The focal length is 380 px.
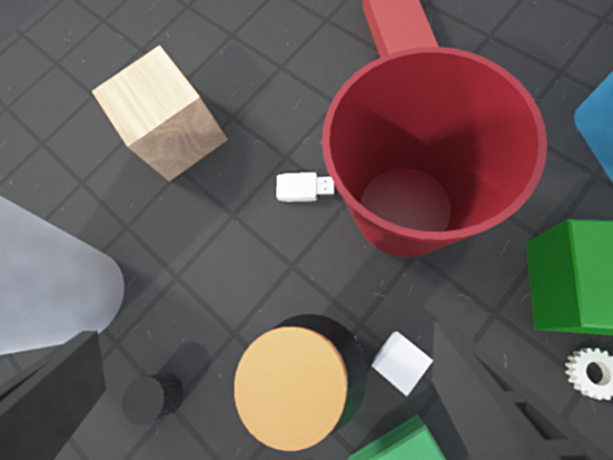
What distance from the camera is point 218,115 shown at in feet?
0.958

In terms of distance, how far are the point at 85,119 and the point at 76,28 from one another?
0.102m

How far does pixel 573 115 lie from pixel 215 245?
0.261 metres

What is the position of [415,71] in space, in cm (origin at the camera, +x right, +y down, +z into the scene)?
(5.3, -7.7, 18.0)

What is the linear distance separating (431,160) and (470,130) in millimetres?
43

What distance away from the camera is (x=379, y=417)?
0.220 meters

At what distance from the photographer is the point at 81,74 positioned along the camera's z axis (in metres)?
0.323

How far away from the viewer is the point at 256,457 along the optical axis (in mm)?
223

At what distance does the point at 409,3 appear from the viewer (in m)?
0.271

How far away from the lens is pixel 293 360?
0.103 m

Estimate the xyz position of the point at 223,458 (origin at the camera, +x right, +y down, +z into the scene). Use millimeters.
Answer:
(-49, 133, 225)

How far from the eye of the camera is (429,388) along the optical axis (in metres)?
0.221

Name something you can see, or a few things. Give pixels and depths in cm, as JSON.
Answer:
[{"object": "bottle", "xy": [300, 382], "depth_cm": 10.1}, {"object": "cup", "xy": [432, 148], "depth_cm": 22.8}, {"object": "cube", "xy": [401, 362], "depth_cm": 20.5}, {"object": "plug", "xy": [303, 187], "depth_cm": 25.6}]

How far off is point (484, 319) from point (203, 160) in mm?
219

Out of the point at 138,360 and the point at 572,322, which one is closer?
the point at 572,322

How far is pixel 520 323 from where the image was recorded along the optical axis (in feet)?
0.733
